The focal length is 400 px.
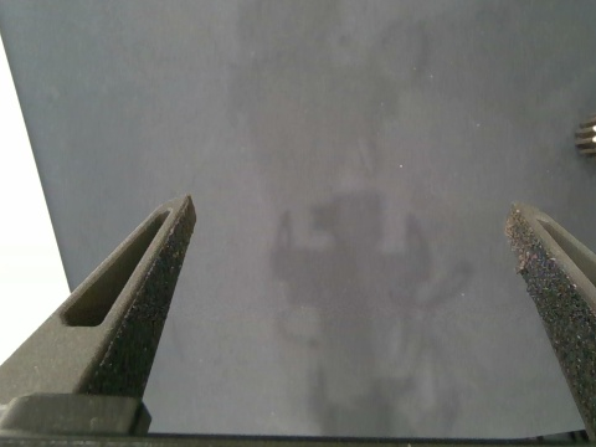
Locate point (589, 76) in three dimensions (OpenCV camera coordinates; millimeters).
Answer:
(234, -119, 310)

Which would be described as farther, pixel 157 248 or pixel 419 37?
pixel 419 37

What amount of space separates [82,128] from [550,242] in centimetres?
37.8

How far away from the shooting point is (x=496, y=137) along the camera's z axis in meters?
0.324

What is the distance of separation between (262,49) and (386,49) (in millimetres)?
103

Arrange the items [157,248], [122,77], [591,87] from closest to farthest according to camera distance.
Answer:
[157,248]
[591,87]
[122,77]

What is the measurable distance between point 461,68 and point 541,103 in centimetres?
7.1

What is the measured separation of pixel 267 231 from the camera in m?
0.356

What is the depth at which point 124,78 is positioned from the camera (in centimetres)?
35.5

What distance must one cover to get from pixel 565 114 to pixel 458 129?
8.6cm

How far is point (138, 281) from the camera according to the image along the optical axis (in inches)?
3.52

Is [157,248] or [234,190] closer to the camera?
[157,248]

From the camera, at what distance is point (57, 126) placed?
0.366 m

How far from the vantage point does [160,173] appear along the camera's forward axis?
0.360 metres

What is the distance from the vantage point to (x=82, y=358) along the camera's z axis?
7.2 cm

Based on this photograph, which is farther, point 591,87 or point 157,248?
point 591,87

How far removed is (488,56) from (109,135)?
1.077 feet

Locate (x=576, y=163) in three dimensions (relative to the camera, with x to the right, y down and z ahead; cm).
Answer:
(22.9, -5.0, 31.8)

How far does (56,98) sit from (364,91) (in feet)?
0.888

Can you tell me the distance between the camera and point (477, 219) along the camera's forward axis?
0.332 metres

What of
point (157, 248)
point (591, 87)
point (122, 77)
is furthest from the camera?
point (122, 77)

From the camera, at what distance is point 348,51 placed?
33.1 cm

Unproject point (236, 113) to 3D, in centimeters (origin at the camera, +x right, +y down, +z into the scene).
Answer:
(-5.2, -9.4, 34.7)
